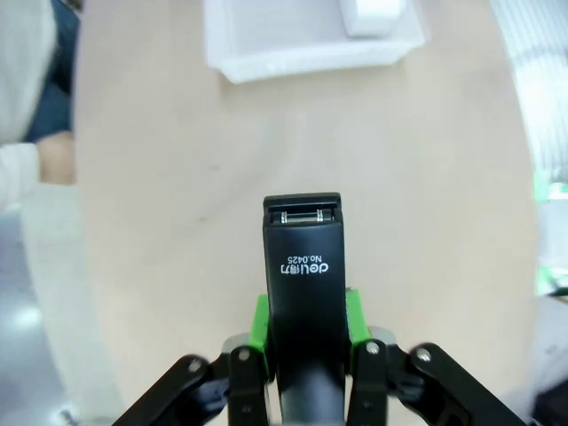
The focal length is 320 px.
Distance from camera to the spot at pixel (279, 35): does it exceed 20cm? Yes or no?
Yes
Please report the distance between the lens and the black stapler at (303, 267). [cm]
Approx. 10.7cm
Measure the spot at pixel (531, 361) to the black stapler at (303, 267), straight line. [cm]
Approx. 48.3cm
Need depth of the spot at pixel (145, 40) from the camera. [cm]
Approx. 34.6cm
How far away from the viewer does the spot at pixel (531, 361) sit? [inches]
Approx. 13.7in
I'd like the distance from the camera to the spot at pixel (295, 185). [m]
Approx. 0.349m
